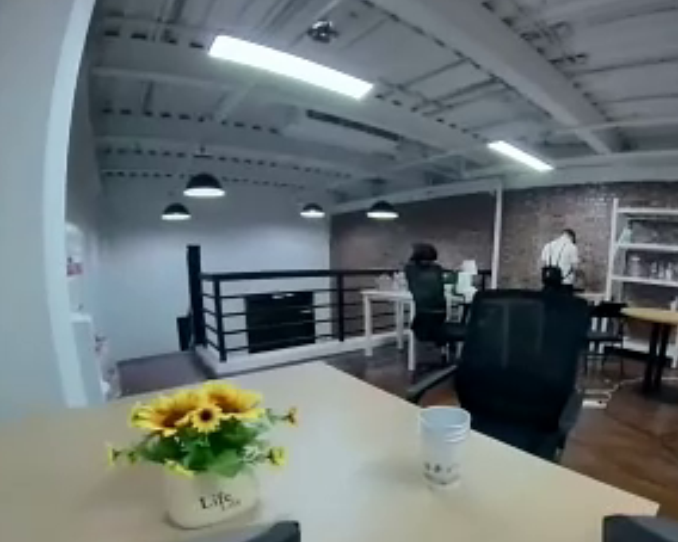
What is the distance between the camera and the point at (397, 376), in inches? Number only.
125.2
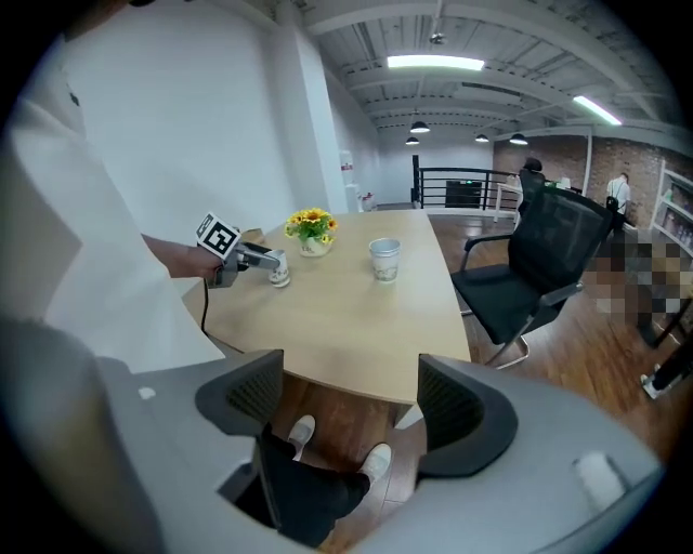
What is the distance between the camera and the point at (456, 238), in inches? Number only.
82.6
